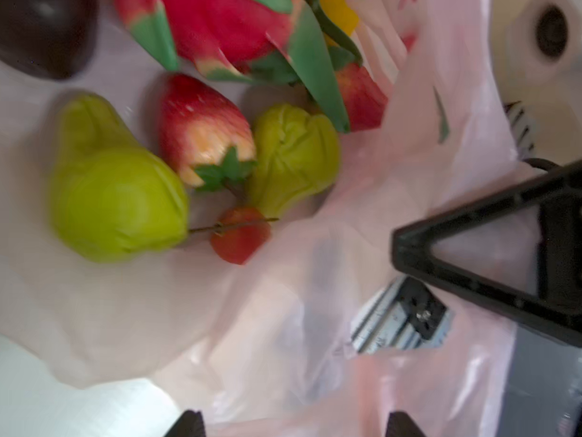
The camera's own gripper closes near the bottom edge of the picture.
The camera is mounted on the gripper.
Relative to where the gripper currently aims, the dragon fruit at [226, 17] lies 0.034 m to the left and 0.112 m up.
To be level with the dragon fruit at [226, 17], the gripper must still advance 0.125 m.
